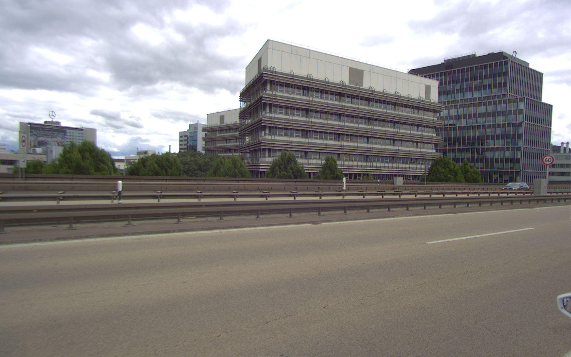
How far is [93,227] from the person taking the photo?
24.5 feet

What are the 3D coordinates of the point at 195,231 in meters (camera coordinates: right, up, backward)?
(-2.46, -1.30, -7.79)

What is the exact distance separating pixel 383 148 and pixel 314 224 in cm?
6602

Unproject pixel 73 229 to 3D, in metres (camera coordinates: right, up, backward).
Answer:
(-5.23, -1.14, -7.14)

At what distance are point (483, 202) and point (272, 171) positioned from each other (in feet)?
81.5

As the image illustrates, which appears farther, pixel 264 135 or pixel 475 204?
pixel 264 135

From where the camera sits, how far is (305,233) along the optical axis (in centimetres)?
772

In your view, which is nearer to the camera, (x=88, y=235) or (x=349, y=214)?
(x=88, y=235)

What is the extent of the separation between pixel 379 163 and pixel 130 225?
68054 millimetres

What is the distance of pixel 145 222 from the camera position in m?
8.33

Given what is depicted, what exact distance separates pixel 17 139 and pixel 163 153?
1734cm

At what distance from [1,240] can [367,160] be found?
6926 centimetres

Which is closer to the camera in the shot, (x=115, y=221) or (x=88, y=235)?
(x=88, y=235)

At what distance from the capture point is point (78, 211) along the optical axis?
7.36m

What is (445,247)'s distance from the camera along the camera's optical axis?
6508mm

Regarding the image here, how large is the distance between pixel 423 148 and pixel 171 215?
267ft

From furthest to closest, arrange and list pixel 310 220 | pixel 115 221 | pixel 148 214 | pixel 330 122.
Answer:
pixel 330 122 > pixel 310 220 > pixel 148 214 > pixel 115 221

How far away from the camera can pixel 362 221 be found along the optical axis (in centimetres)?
1028

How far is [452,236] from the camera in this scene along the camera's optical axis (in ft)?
26.0

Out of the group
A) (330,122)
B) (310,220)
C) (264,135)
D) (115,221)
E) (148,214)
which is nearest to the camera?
(115,221)

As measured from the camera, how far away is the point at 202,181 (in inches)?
917

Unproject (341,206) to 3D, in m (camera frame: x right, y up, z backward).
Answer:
(2.39, -1.13, -13.10)

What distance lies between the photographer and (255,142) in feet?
197
